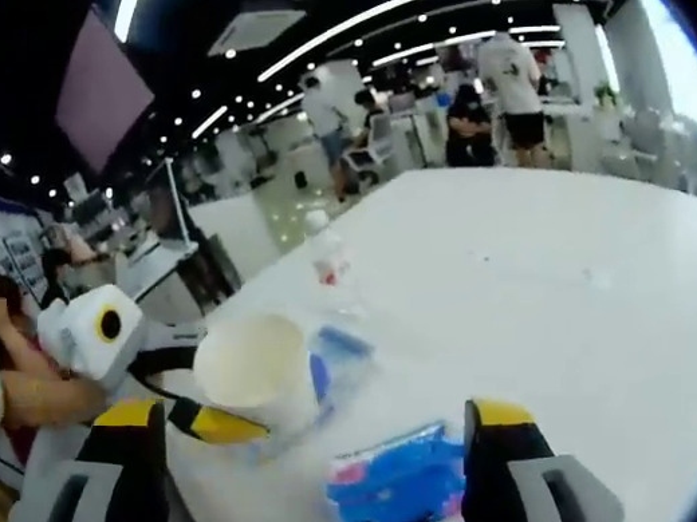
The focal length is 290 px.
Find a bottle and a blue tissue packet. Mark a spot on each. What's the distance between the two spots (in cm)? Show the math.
Bottle: pixel (330, 260), depth: about 41.4 cm
Blue tissue packet: pixel (396, 486), depth: about 19.1 cm
Difference in the image plane: about 21.4 cm
Depth difference = 41.4 - 19.1 = 22.3 cm
Total distance = sqrt(difference in the image plane^2 + depth difference^2) = sqrt(21.4^2 + 22.3^2) = 30.9 cm
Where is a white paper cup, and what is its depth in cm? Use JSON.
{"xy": [249, 367], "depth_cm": 15.7}
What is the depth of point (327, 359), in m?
0.372
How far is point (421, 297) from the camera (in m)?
0.426
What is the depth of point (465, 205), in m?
0.634
